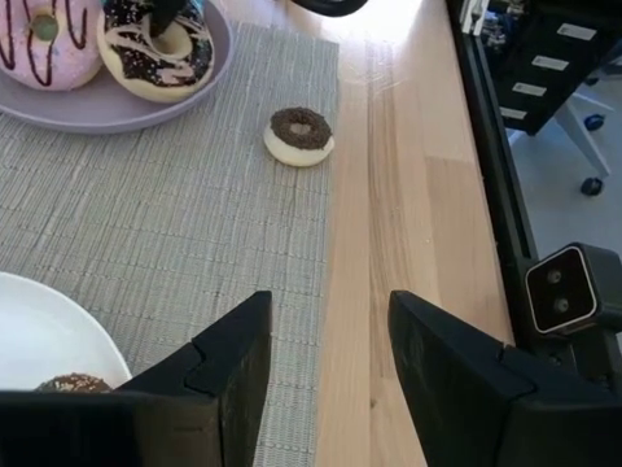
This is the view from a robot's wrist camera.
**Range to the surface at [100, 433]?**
3 cm

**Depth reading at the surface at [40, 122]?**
25 cm

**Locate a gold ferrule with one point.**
No gold ferrule in this image

